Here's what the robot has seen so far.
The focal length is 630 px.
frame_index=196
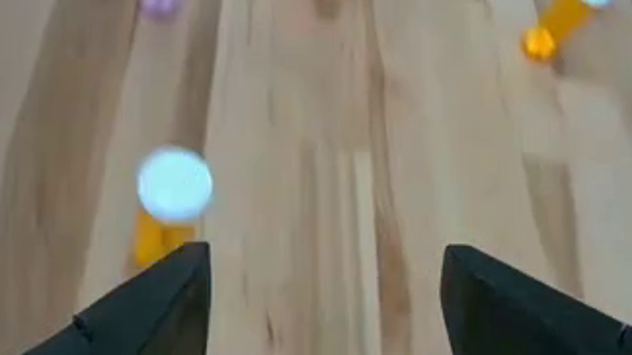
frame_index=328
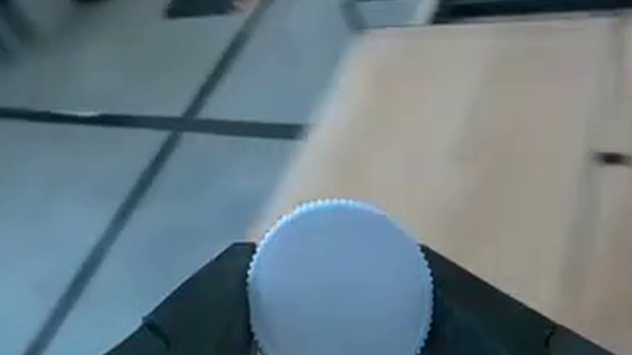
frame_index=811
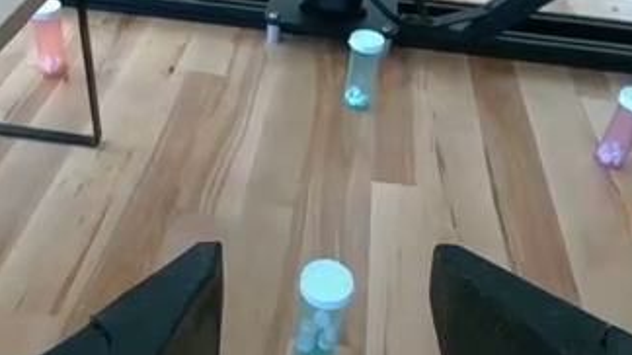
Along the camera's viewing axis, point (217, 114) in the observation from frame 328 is 217.8 cm out.
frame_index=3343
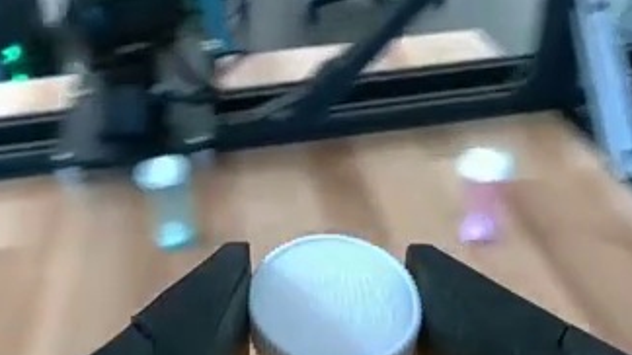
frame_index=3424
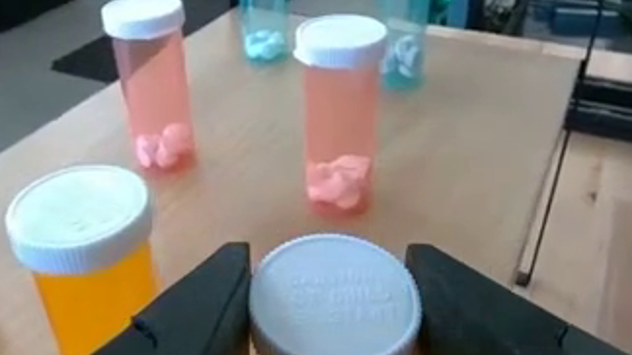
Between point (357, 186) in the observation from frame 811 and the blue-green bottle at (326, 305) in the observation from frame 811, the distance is 16.1 cm.
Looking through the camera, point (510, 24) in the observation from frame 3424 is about 240.5 cm away.
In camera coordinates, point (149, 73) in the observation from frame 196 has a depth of 32.1 cm.
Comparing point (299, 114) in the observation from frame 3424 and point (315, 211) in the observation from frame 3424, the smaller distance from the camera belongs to point (315, 211) in the observation from frame 3424.
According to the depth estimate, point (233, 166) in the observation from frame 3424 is 23.5 cm from the camera.
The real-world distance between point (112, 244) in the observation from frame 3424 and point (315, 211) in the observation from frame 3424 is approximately 10.6 cm.
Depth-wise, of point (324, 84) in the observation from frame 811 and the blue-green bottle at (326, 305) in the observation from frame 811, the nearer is the blue-green bottle at (326, 305) in the observation from frame 811.
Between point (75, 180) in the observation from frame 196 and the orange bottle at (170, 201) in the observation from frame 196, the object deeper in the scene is point (75, 180) in the observation from frame 196.
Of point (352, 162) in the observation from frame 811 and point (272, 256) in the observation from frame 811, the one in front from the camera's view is point (272, 256) in the observation from frame 811.
